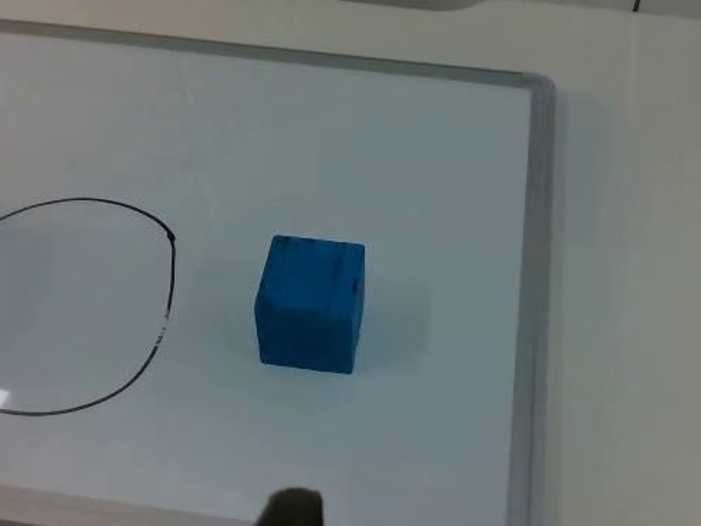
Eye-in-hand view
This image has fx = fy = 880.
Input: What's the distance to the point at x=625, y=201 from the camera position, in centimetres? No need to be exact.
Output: The distance between the lens and the point at x=625, y=201 is 57 cm.
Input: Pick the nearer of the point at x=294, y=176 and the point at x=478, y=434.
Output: Of the point at x=478, y=434 and the point at x=294, y=176, the one nearer the lens is the point at x=478, y=434.
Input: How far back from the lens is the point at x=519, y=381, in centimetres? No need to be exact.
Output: The estimated depth of the point at x=519, y=381 from the camera is 46 cm.
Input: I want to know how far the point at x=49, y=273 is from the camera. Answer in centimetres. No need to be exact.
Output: The distance between the camera and the point at x=49, y=273 comes out to 52 cm.
